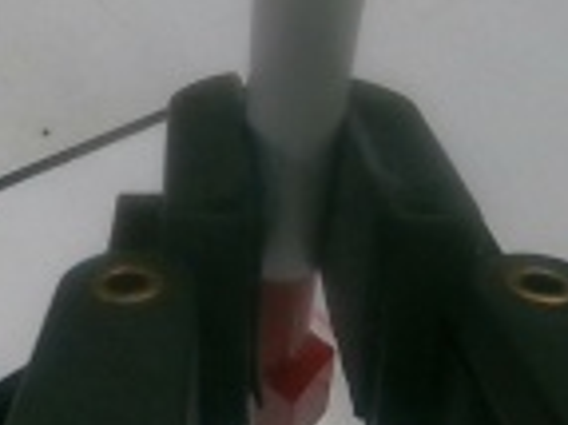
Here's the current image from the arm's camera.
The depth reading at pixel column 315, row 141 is 9 cm.
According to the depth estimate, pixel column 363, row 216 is 9 cm from the camera.
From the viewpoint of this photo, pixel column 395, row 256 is 8 cm away.
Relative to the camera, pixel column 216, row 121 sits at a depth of 9 cm.
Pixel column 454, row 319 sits 8 cm from the camera.
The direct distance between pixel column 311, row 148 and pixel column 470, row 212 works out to 2 cm.
